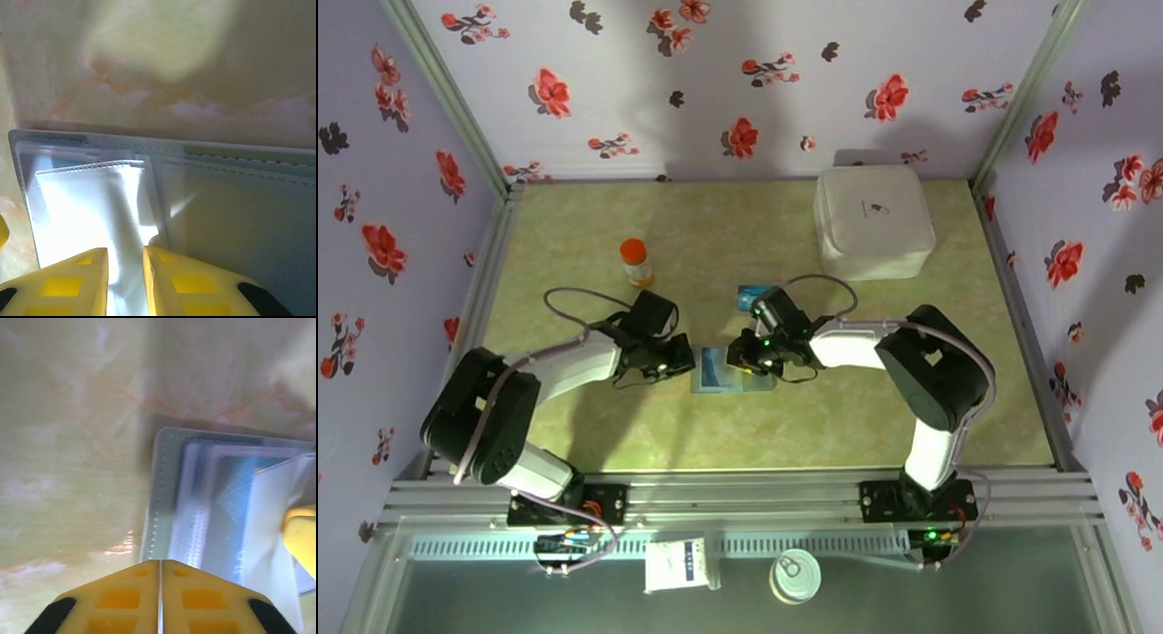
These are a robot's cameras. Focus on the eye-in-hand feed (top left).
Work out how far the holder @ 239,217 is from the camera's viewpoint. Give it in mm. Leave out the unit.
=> 71
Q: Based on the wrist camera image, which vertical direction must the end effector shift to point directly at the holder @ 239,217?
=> up
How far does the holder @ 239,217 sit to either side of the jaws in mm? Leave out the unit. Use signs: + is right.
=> 31
